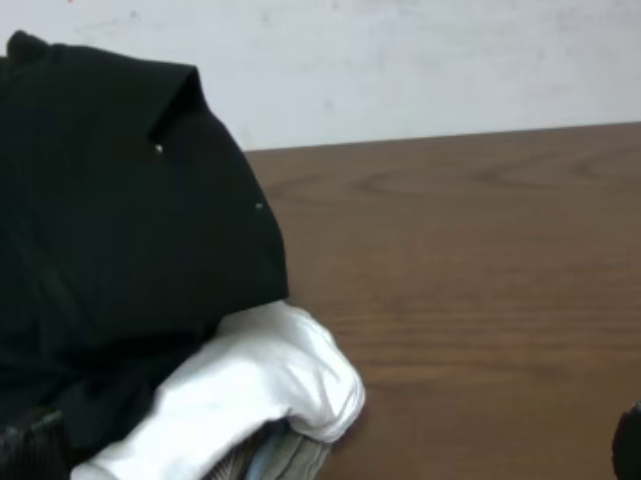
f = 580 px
Give the horizontal offset in the image from the fingertips to the black shirt at column 4, row 247.
Roughly 10.4 cm left for the black shirt at column 4, row 247.
Which side would I find the white garment at column 236, row 389 on relative to my fingers, left or right?
Left, no doubt.
How far ahead of the fingertips, in the direction they point, is the white garment at column 236, row 389?
Around 10.6 cm forward.
Robot, how far forward along the gripper's pointing direction is the black shirt at column 4, row 247 from your fingertips?
8.5 cm along the approach axis.
